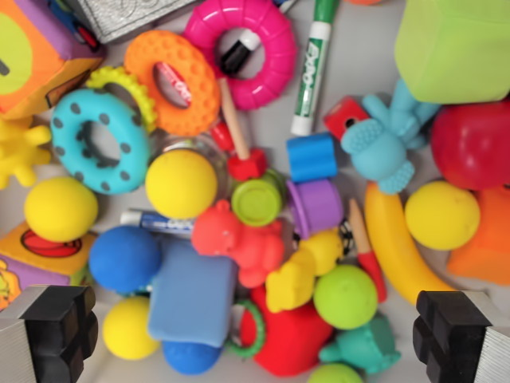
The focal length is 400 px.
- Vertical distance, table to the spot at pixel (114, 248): 5.8 cm.
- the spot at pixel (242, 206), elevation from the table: 3.3 cm.
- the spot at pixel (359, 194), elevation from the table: 0.0 cm.
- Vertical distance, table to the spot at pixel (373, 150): 4.2 cm.
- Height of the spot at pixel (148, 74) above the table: 2.3 cm.
